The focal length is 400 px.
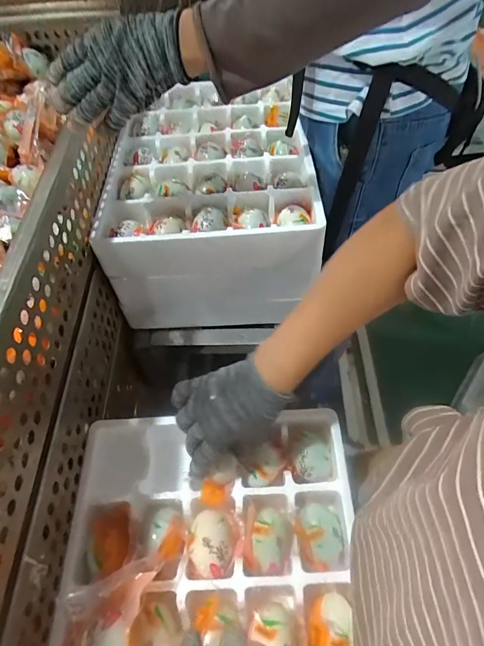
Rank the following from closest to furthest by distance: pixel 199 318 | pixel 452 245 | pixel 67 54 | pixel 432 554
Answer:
1. pixel 432 554
2. pixel 452 245
3. pixel 67 54
4. pixel 199 318

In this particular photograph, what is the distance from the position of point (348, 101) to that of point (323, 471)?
0.450 meters

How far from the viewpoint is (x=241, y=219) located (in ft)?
1.726

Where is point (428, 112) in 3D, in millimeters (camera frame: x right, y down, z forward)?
(238, -267, 506)

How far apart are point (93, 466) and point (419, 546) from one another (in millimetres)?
364

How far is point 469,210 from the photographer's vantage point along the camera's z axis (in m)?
0.284

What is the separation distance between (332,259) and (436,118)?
0.927 feet

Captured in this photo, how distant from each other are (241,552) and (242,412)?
0.147 meters

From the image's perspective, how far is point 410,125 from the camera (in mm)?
511

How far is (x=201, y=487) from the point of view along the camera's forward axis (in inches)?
17.18

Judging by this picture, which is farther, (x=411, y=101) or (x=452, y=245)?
(x=411, y=101)

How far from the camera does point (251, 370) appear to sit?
0.405 meters

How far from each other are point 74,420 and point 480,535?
0.402 m

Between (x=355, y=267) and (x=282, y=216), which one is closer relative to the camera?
(x=355, y=267)

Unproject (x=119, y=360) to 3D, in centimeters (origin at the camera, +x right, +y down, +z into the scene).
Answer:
(-19.9, 6.1, 64.7)

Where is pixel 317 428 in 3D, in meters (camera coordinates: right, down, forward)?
(0.090, 0.127, 0.477)

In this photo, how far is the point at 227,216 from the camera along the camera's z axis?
536 mm

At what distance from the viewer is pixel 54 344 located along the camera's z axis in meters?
0.412

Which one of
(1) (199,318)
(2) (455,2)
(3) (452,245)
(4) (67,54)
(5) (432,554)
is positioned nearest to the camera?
(5) (432,554)

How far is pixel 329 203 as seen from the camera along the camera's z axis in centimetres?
58.5

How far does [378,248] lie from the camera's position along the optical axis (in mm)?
370

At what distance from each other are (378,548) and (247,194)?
0.436 meters

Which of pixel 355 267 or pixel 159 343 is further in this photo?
pixel 159 343
